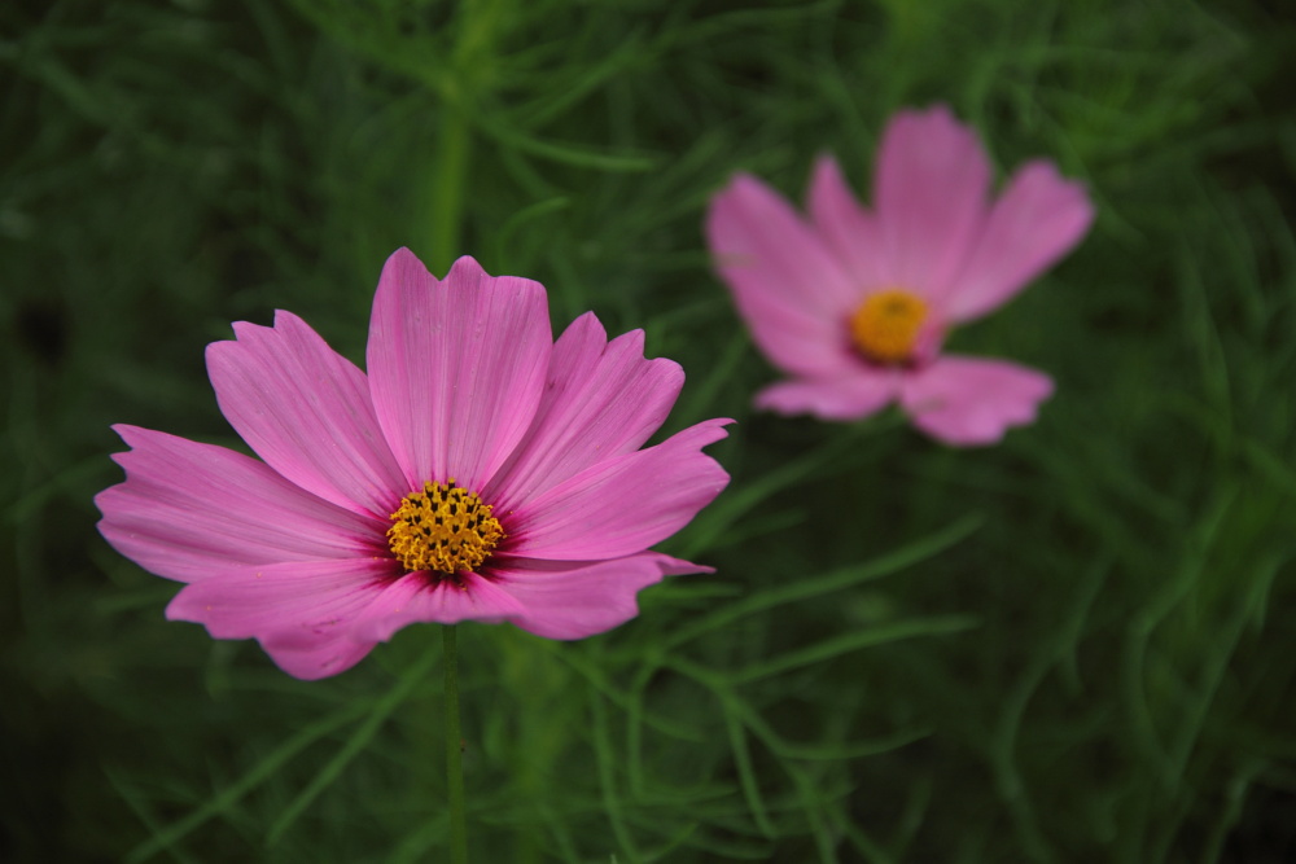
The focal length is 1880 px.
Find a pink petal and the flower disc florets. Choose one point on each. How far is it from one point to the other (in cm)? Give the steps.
Pink petal: pixel (219, 511), depth ≈ 21.2 cm
Flower disc florets: pixel (443, 530), depth ≈ 22.1 cm
Difference in the image plane ≈ 2.4 cm
Depth difference = 22.1 - 21.2 = 0.9 cm
Total distance = √(difference in the image plane² + depth difference²) = √(2.4² + 0.9²) = 2.6 cm
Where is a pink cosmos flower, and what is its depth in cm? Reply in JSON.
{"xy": [416, 477], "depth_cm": 23.0}
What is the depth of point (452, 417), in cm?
23.0
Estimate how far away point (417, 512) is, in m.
0.223
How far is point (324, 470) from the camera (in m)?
0.224
